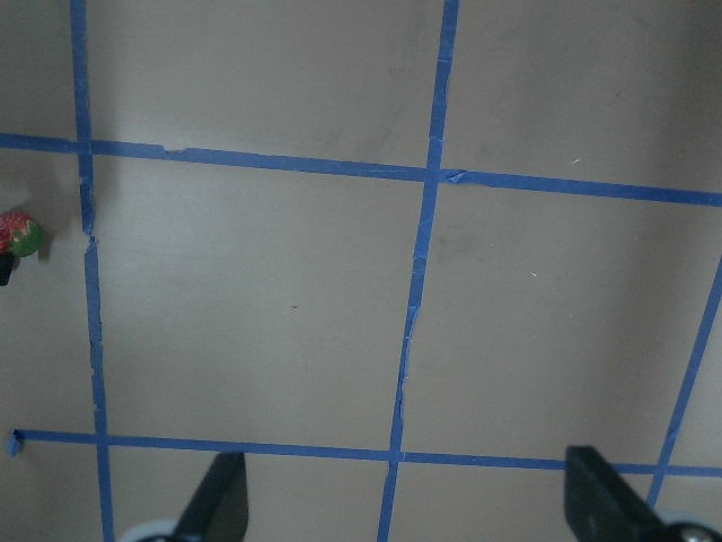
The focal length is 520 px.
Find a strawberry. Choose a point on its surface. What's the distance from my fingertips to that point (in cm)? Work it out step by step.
Where the fingertips would meet: pixel (402, 462), depth ~ 16.0 cm
Strawberry: pixel (20, 234), depth ~ 35.2 cm
Ahead = object depth - fingertip depth = 35.2 - 16.0 = 19.2 cm
Right of the fingertips ~ -24.3 cm
Down from the fingertips ~ -8.4 cm
Distance = sqrt(ahead**2 + right**2 + down**2) = sqrt(19.2**2 + (-24.3)**2 + (-8.4)**2) = 32.1 cm
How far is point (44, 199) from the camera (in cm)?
37.0
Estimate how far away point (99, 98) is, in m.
0.352
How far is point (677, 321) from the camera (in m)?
0.416
